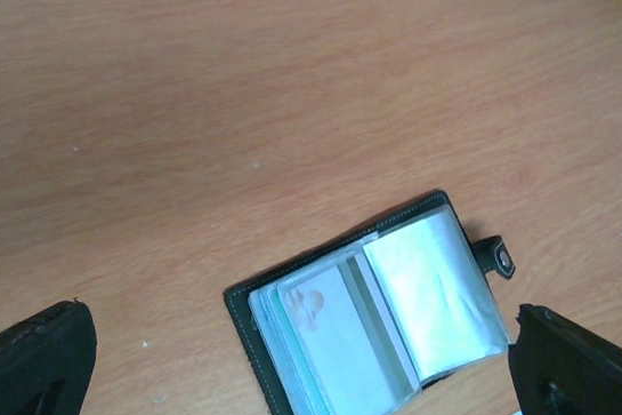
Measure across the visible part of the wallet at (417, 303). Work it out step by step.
Physical span ≈ 16.5 cm
Opposite edges: (259, 380), (510, 259)
Span in pixels = sqrt((510 - 259)^2 + (380 - 259)^2) = 279 px
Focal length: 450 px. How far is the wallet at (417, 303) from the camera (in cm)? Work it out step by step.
Distance = focal length * physical span / span in pixels = 450 * 16.5 / 279 = 26.6 cm
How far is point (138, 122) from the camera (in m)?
0.25
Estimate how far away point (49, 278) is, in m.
0.23
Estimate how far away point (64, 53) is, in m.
0.25
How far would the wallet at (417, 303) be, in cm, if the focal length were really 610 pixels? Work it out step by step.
Distance = focal length * physical span / span in pixels = 610 * 16.5 / 279 = 36.1 cm
